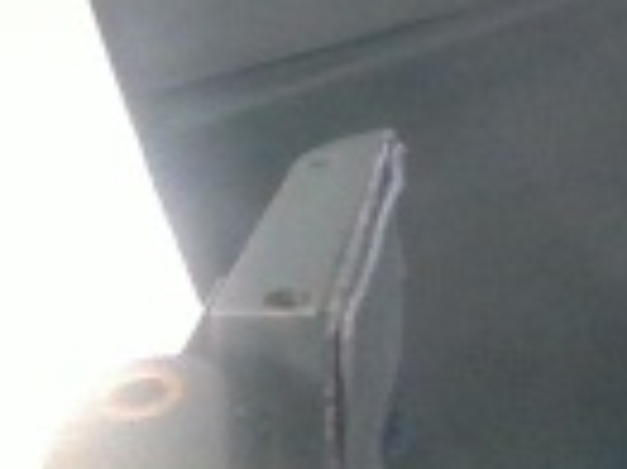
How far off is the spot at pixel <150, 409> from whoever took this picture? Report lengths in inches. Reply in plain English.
From the lens, the spot at pixel <150, 409> is about 2.8 in away.
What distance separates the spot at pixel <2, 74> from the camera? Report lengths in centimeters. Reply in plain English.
The spot at pixel <2, 74> sits 15.9 cm from the camera.
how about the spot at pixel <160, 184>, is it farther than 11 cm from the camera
Yes.
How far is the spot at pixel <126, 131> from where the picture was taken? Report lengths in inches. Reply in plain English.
The z-distance from the camera to the spot at pixel <126, 131> is 6.0 in.
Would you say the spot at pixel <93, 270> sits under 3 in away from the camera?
No.
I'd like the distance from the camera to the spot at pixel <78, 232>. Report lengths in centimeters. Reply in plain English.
The distance from the camera to the spot at pixel <78, 232> is 14.6 cm.
